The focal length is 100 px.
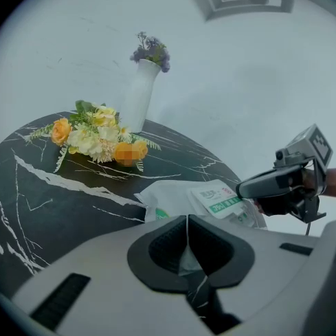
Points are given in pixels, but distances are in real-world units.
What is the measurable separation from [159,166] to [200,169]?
0.475 feet

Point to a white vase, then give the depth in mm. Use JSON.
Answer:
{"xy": [140, 97], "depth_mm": 296}

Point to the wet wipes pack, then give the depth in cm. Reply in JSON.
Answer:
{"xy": [174, 197], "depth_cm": 13.4}

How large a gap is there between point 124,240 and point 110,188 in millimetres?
110

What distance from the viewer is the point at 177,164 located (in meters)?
0.30

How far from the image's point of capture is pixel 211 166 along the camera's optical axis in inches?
15.17

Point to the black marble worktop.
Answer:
[51,214]

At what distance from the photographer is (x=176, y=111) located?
25.54 inches

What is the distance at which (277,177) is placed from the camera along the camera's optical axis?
94 millimetres

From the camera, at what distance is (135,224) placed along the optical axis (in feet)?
0.42

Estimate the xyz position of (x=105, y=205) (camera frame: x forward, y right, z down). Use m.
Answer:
(0.132, -0.087, 0.051)

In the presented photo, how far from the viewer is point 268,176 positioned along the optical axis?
104mm

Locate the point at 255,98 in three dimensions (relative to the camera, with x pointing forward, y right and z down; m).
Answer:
(0.353, 0.430, -0.366)

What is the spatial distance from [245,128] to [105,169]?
0.61 meters

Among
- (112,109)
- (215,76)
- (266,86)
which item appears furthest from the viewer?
(215,76)

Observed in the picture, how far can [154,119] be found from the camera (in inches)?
29.89

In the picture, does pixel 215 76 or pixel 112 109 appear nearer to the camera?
pixel 112 109

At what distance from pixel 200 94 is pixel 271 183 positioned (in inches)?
25.17

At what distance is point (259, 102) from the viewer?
0.34m

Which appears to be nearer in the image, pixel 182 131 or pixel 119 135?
pixel 119 135
